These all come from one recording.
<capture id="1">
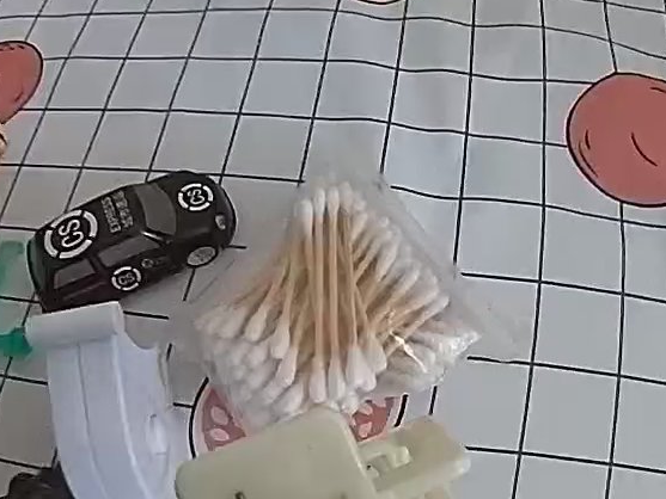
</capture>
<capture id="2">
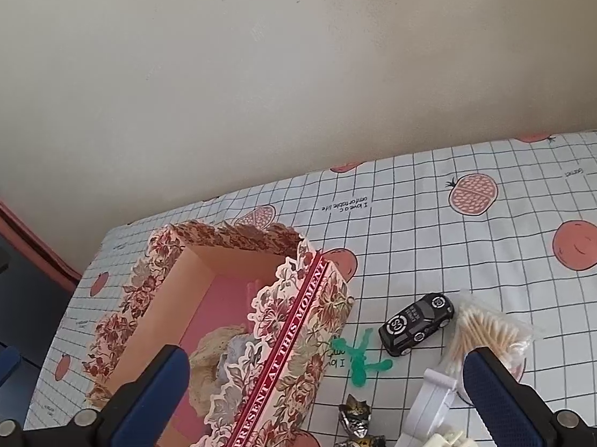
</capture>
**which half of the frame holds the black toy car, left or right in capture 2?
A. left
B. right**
B.

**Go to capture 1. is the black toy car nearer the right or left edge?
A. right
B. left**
B.

